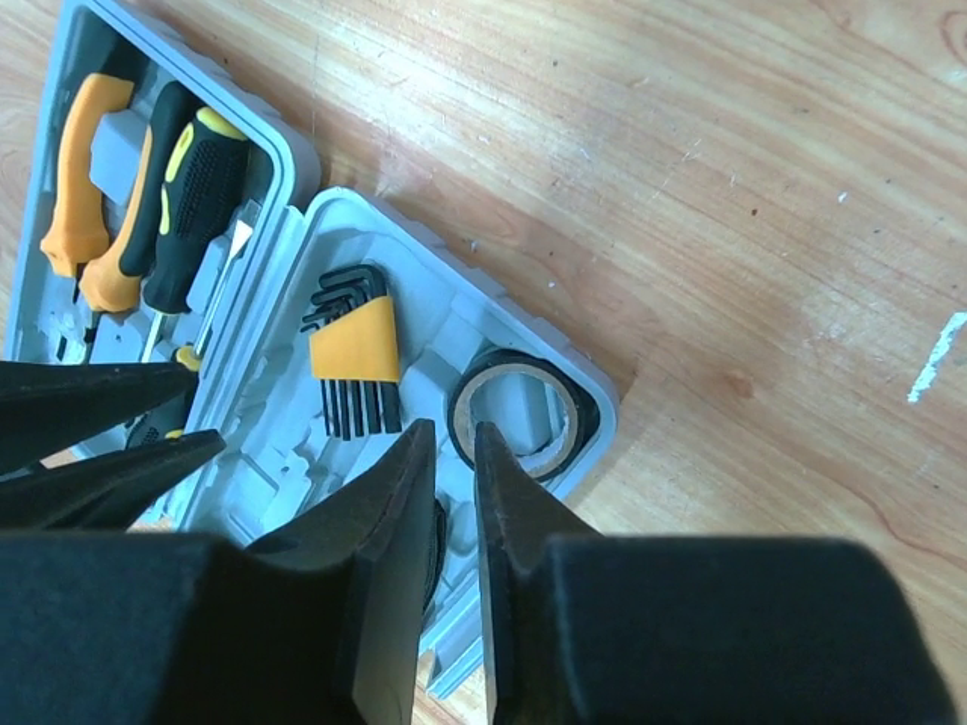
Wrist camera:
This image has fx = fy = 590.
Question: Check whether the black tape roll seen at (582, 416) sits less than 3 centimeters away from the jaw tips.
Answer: no

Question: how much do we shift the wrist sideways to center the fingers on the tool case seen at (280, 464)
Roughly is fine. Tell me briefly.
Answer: 8 centimeters left, roughly.

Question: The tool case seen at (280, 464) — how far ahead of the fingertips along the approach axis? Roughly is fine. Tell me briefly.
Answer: 5 centimeters along the approach axis.

